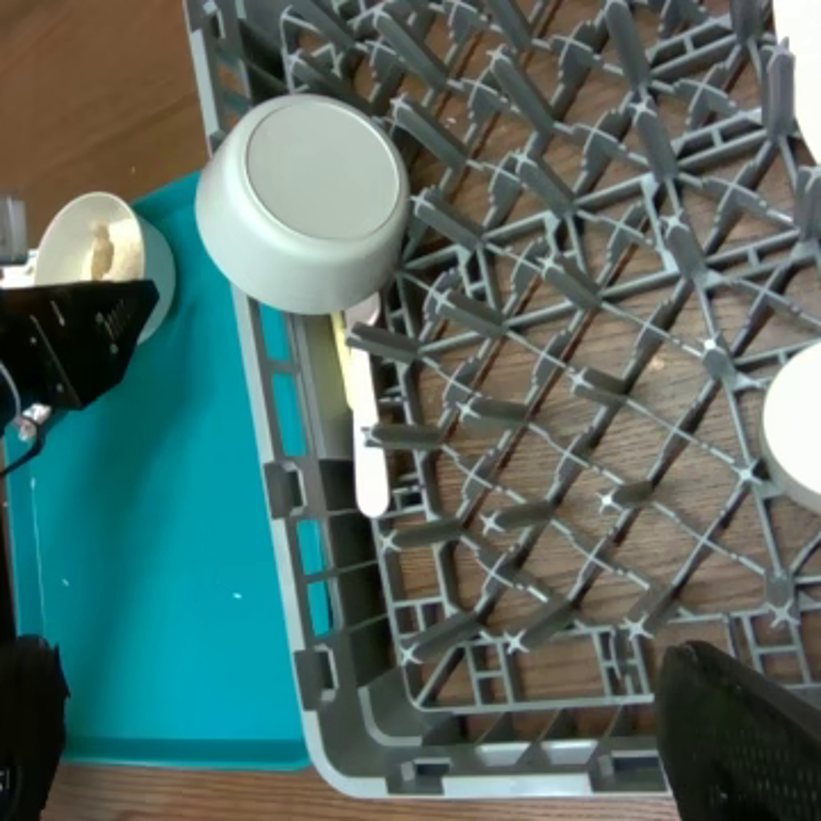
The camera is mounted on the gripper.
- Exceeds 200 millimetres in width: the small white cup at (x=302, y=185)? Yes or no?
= No.
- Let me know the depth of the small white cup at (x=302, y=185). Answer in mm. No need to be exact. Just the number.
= 371
